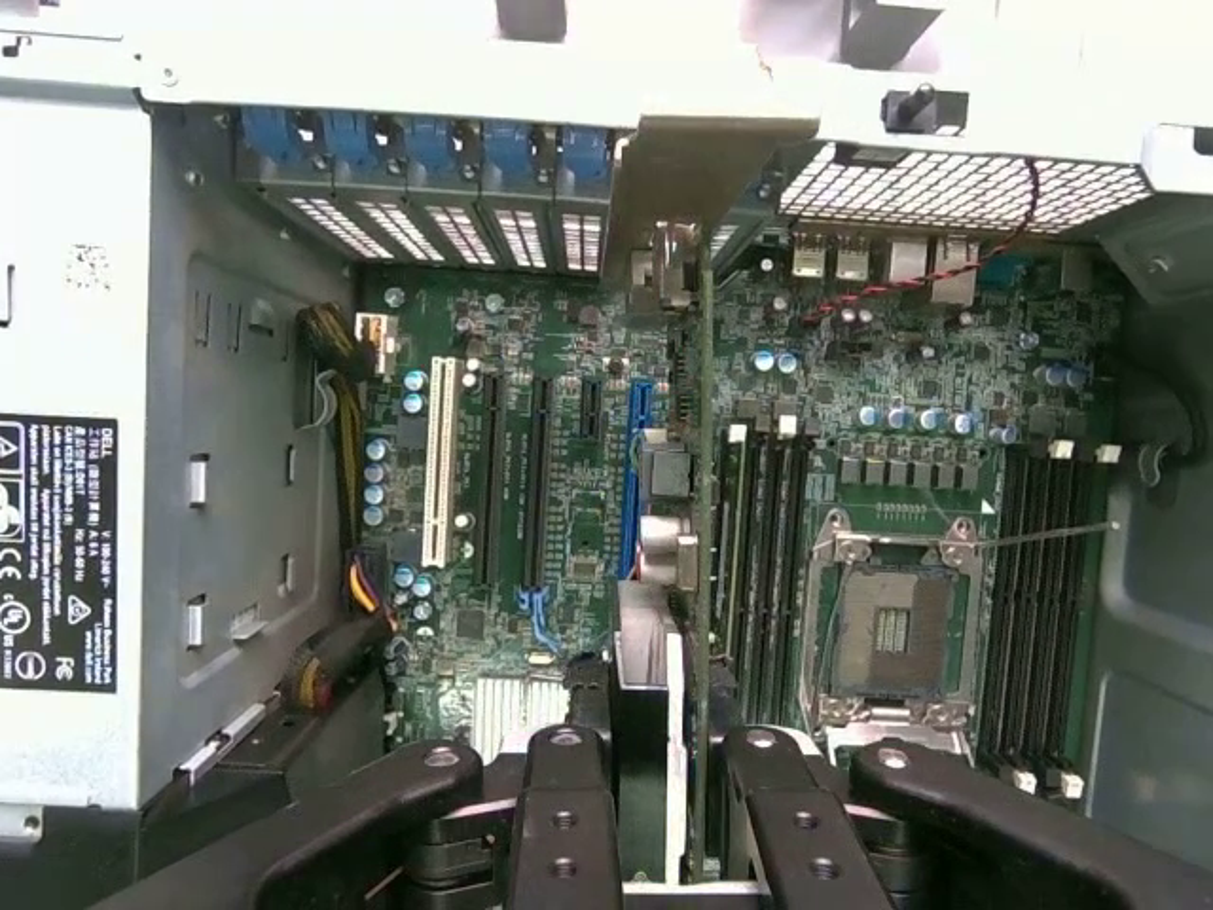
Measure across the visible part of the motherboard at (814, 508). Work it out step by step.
Physical span ≈ 31.3 cm
Edge pixels: (364, 512), (1096, 506)
Apparent span = √((1096 - 364)² + (512 - 506)²) = 732 px
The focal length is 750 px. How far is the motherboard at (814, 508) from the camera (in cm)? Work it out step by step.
Distance = focal length × physical span / apparent span = 750 × 31.3 / 732 = 32.1 cm
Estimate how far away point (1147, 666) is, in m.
0.30
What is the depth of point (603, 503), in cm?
31.8
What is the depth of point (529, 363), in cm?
31.4
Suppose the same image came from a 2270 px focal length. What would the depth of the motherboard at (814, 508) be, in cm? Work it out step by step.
Distance = focal length × physical span / apparent span = 2270 × 31.3 / 732 = 97.1 cm
